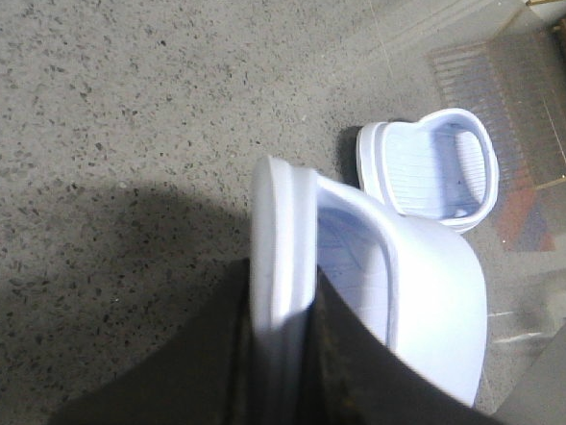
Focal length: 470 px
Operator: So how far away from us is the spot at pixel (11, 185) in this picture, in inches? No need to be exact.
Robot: 6
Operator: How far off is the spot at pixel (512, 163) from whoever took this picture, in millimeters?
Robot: 645
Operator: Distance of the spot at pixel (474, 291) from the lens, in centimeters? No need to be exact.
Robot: 18
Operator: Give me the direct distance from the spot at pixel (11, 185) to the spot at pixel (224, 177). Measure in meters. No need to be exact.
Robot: 0.10
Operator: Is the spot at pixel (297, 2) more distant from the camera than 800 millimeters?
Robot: Nope
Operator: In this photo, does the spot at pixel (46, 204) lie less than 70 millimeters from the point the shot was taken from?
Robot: Nope
